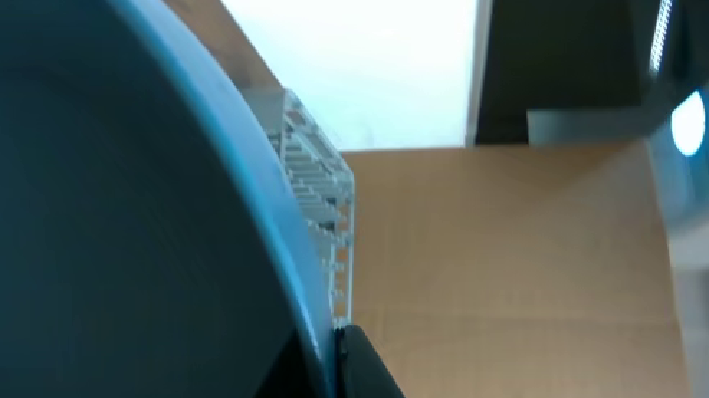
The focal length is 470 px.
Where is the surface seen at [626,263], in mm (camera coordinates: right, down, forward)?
(608, 145, 1092)

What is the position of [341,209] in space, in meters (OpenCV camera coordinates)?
(-0.030, 0.021, 1.004)

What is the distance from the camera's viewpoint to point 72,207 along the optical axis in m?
0.124

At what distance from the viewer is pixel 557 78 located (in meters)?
0.950

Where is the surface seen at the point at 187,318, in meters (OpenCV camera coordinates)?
(-0.046, 0.033, 0.126)

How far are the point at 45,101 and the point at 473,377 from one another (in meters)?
1.112

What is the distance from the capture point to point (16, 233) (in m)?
0.130

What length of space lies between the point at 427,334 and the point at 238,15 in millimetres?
816

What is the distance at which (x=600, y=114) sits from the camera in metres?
1.176

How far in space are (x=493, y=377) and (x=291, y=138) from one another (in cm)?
72.2

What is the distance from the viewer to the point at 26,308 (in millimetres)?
135

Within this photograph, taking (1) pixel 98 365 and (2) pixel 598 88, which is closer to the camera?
(1) pixel 98 365

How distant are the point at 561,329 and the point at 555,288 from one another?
0.091 metres

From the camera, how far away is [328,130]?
1.116m

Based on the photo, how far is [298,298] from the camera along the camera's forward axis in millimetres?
70

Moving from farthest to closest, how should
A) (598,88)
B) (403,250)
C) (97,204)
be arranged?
1. (403,250)
2. (598,88)
3. (97,204)

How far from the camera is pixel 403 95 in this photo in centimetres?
96.1

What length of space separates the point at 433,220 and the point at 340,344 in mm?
1124

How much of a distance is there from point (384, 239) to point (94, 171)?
43.06 inches

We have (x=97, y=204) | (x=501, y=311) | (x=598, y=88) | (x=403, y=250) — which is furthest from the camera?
(x=403, y=250)

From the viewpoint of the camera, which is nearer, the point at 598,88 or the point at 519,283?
the point at 598,88

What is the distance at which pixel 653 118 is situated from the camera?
3.816 feet

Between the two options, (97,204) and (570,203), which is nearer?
(97,204)
